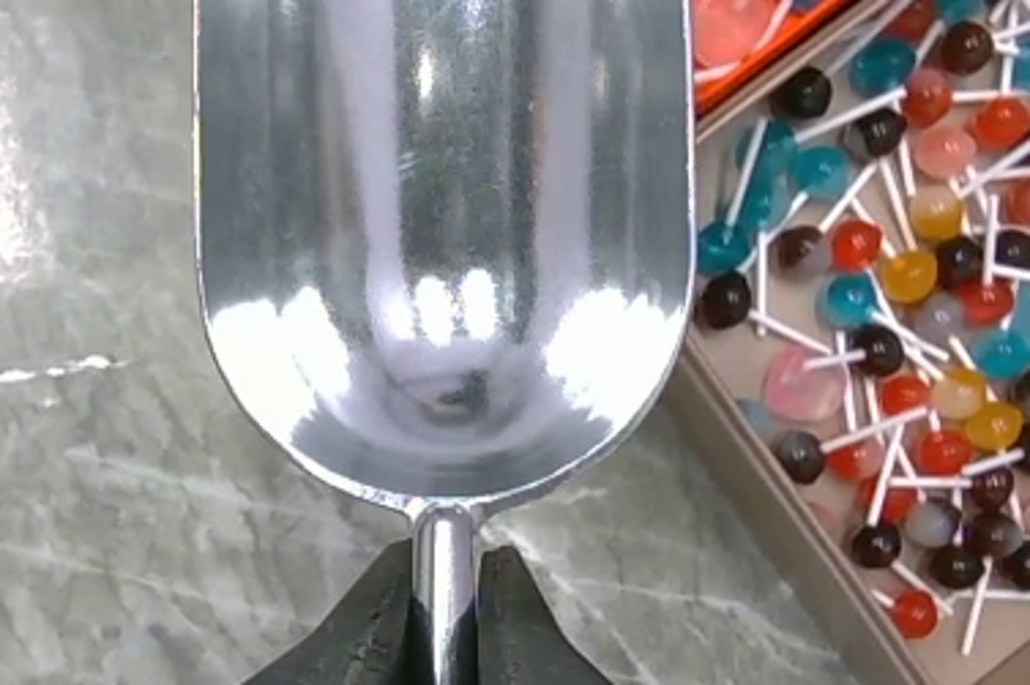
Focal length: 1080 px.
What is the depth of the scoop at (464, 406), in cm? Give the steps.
Real size ≈ 4.6 cm
Endpoints: (247, 410), (649, 403)
Size in pixels = √((649 − 247)² + (410 − 403)²) = 402 px
Distance = focal length × real size ÷ size in pixels = 1080 × 4.6 ÷ 402 = 12.4 cm
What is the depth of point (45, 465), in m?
0.28
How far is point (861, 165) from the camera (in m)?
0.29
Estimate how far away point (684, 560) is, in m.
0.30
